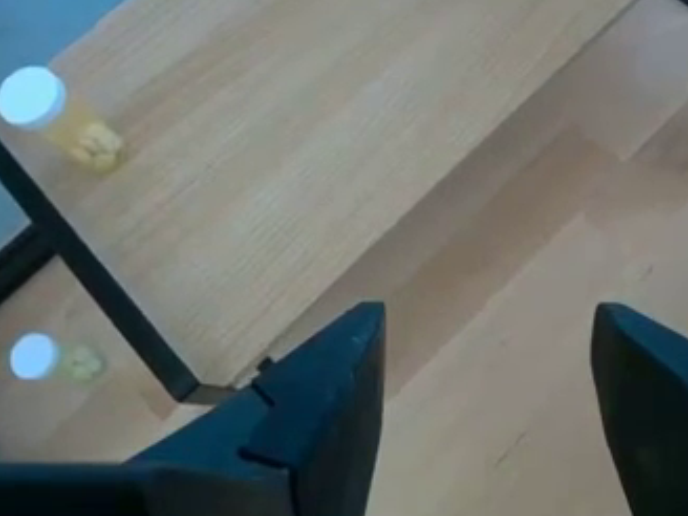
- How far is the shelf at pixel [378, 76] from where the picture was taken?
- around 330 mm
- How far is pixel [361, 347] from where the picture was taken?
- around 91 mm
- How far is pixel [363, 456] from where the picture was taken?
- around 96 mm
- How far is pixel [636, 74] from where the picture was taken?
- around 462 mm
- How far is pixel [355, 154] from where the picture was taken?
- around 323 mm
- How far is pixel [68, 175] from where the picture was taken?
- around 344 mm
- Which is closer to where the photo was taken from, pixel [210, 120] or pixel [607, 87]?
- pixel [210, 120]
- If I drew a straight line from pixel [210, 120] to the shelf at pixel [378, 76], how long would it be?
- around 85 mm
